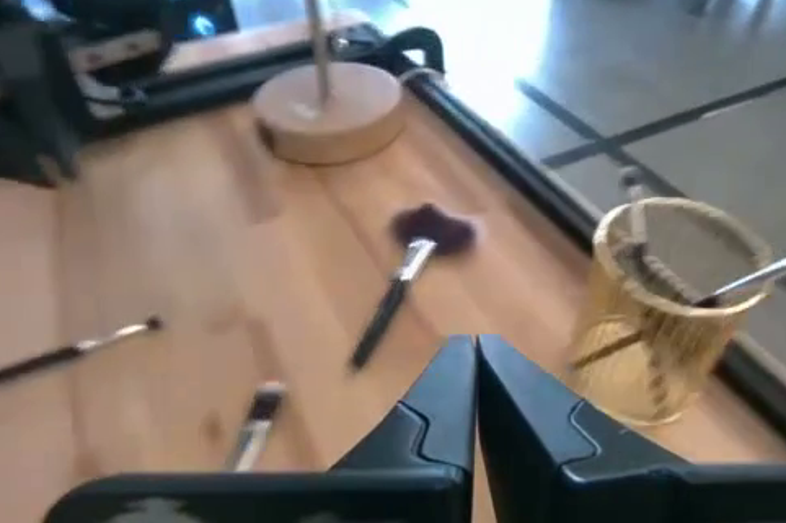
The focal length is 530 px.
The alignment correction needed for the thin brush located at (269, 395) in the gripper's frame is 0.11 m left and 0.12 m down.
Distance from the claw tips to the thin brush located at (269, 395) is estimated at 0.24 m.
